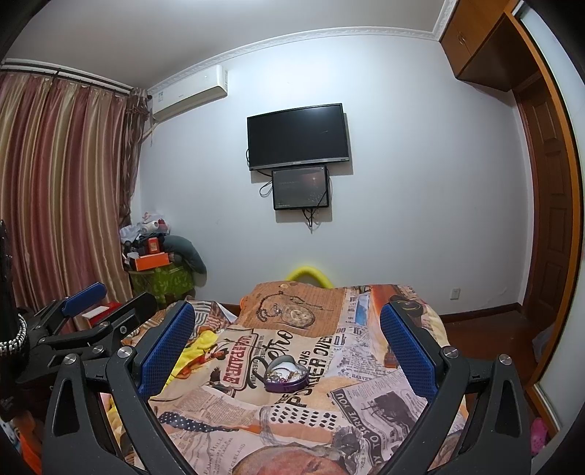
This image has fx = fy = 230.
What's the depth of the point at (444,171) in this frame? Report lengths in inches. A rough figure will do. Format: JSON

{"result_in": 51}

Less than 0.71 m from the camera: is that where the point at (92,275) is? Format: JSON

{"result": false}

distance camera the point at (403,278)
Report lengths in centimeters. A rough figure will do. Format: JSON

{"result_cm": 150}

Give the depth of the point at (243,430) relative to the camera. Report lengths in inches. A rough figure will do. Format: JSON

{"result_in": 11}

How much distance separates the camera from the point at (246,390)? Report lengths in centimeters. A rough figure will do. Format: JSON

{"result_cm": 43}

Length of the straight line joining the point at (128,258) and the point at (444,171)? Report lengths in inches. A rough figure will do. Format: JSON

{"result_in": 101}

